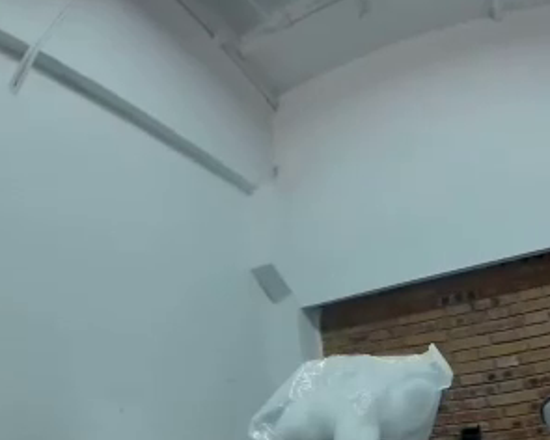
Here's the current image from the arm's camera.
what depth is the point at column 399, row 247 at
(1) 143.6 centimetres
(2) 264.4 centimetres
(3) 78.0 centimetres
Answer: 1
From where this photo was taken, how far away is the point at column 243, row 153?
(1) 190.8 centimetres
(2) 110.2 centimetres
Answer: 1
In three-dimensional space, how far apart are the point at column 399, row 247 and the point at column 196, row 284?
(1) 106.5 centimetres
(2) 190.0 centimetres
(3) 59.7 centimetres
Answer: 1
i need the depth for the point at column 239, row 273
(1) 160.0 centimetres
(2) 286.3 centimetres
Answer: 1
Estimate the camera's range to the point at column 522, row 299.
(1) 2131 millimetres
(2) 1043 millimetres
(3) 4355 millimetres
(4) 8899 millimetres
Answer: 2
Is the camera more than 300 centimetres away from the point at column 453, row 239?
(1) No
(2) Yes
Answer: 1
